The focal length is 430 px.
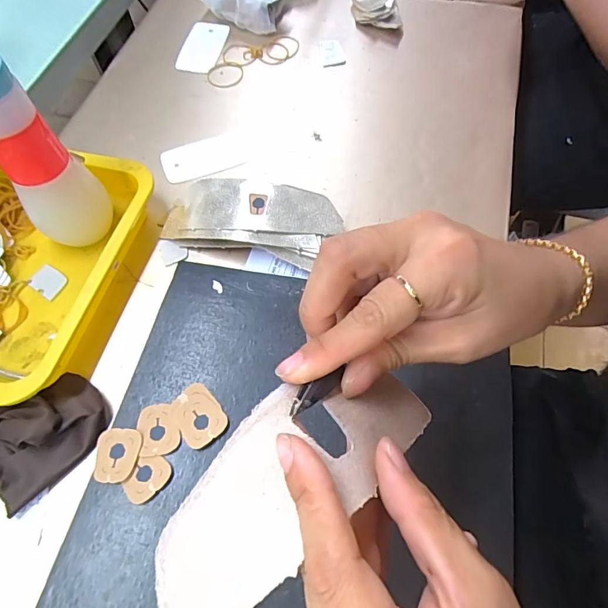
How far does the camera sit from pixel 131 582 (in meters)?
0.283

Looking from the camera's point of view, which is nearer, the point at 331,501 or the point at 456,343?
the point at 331,501

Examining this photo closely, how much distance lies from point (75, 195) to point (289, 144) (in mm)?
234

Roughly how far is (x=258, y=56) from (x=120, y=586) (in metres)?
0.599

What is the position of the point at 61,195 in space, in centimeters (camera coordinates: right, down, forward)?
(-22.2, -9.9, 39.0)

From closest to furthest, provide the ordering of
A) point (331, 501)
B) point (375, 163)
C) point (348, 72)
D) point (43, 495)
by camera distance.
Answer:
1. point (331, 501)
2. point (43, 495)
3. point (375, 163)
4. point (348, 72)

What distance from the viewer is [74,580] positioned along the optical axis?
284 millimetres

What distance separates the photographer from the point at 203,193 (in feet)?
1.411

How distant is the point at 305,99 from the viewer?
537mm

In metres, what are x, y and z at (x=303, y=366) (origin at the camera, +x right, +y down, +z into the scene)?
(0.000, 0.024, 0.166)

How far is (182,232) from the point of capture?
424 mm

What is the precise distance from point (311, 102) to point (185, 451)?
1.406ft

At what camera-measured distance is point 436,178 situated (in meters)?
0.481

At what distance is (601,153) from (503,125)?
0.697 ft

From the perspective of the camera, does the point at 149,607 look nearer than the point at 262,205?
Yes

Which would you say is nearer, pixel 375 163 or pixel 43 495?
pixel 43 495

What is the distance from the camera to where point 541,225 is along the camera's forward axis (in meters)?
1.099

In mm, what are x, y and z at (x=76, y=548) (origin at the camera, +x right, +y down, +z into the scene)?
(-157, 168, 294)

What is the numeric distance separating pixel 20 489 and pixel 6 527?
0.027 metres

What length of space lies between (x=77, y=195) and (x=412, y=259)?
35.3 cm

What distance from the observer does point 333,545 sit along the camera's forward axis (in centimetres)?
12.1

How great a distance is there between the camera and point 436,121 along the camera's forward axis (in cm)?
52.3

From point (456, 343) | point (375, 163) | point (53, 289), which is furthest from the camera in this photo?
point (375, 163)
